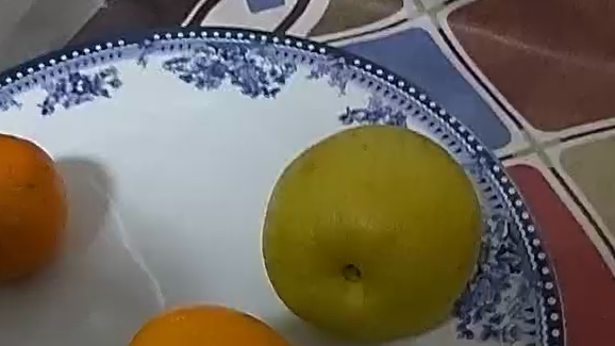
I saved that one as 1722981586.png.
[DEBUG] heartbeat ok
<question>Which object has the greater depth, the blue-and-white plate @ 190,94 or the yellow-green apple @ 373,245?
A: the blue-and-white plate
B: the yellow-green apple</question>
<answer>A</answer>
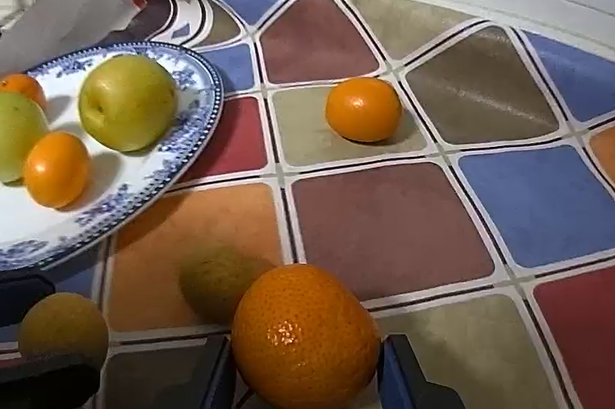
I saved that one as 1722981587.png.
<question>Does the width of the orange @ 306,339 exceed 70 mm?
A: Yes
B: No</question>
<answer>B</answer>
